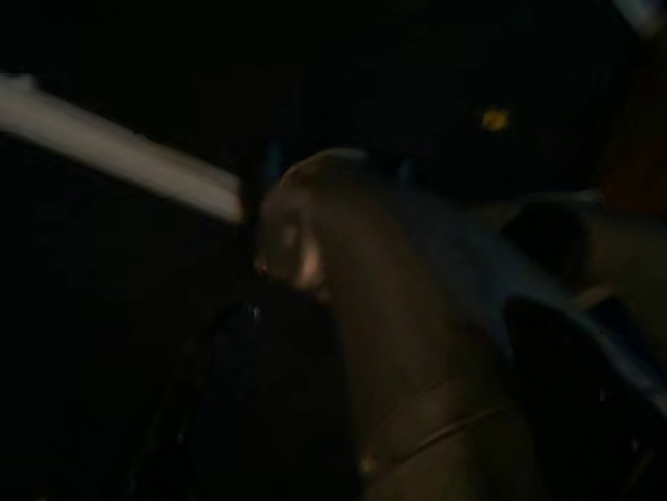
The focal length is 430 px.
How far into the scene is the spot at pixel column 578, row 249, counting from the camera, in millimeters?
339 millimeters
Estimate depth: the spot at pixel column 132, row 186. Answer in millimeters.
503 millimeters
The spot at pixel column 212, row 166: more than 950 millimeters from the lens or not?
nope
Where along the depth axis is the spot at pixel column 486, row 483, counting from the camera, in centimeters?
9.8 centimeters
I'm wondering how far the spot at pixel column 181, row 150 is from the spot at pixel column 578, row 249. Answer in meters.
0.433 meters
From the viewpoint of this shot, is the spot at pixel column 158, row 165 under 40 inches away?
yep
